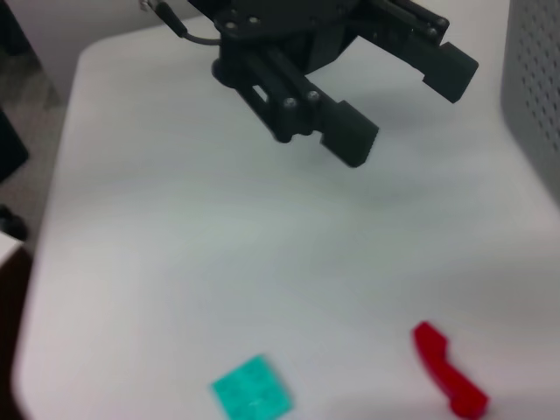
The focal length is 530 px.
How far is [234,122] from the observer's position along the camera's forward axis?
0.42 metres

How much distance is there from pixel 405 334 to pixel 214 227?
0.473 ft

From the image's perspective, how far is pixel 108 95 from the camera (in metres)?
0.48

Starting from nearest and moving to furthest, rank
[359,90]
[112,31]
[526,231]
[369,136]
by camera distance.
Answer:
1. [369,136]
2. [526,231]
3. [359,90]
4. [112,31]

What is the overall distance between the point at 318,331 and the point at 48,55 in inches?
18.77

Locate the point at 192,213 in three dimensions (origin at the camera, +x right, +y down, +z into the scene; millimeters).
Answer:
(-65, 0, 367)

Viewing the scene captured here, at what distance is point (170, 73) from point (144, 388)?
303 mm

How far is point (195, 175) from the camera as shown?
39.3 centimetres

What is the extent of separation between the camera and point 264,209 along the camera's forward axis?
14.07 inches

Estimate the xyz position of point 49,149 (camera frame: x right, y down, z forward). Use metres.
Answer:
(-0.778, -0.210, 1.763)

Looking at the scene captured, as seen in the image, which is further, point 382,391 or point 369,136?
point 382,391

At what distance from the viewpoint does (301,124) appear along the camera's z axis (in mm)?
207

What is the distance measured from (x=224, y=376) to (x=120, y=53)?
377 millimetres

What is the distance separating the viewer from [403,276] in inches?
11.92

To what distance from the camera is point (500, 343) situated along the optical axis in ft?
0.88

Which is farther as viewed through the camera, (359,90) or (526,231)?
(359,90)

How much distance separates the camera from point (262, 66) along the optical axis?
212 millimetres

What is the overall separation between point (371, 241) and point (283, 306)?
0.221 ft

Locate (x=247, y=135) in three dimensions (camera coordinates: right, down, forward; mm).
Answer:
(-30, -61, 412)

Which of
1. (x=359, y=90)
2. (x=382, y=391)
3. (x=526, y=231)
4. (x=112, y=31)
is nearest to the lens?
(x=382, y=391)

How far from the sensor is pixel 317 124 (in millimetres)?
206

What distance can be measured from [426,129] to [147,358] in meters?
0.24

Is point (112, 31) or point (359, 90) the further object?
point (112, 31)
